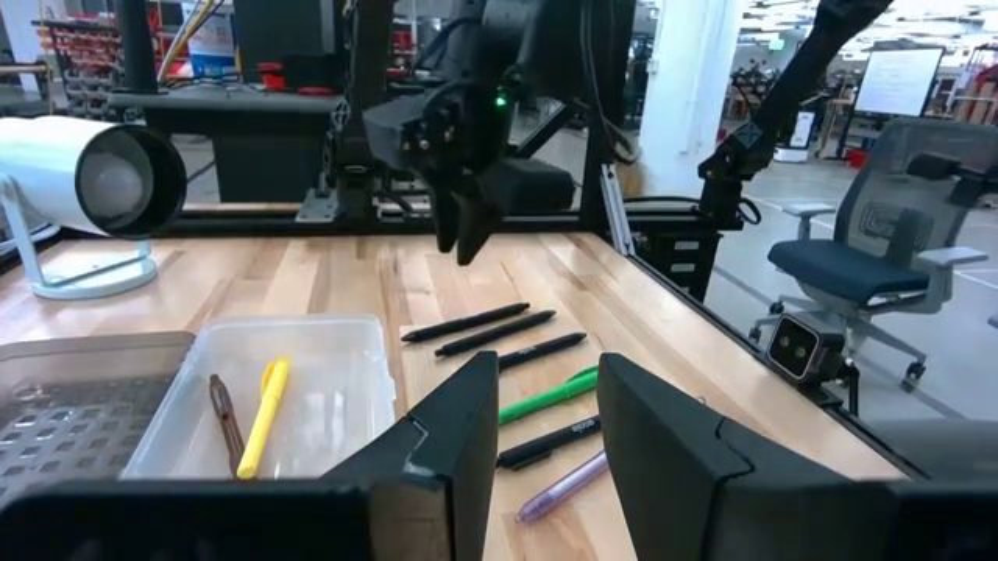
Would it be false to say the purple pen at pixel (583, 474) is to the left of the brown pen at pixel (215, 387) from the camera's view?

Yes.

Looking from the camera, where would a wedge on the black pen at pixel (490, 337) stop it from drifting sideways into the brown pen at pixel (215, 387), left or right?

Left.

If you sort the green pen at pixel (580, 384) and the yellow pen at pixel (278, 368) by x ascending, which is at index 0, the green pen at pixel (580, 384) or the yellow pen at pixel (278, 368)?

The yellow pen.

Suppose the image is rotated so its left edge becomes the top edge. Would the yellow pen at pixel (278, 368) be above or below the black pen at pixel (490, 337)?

Above.

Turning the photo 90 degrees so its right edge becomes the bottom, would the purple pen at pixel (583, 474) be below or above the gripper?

Below.

